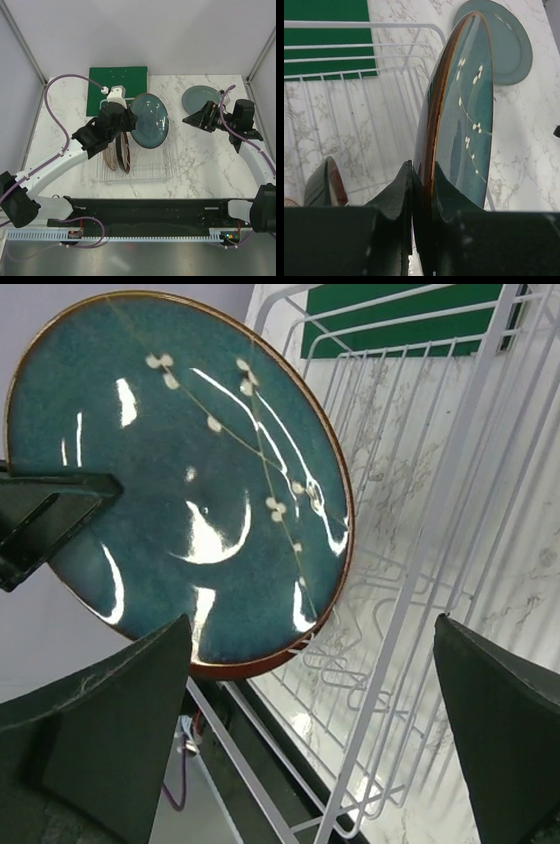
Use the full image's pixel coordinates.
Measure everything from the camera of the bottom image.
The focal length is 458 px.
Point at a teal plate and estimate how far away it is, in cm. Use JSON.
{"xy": [180, 471], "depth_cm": 26.5}
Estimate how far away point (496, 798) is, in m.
0.099
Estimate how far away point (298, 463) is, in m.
0.227
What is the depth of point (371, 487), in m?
0.461
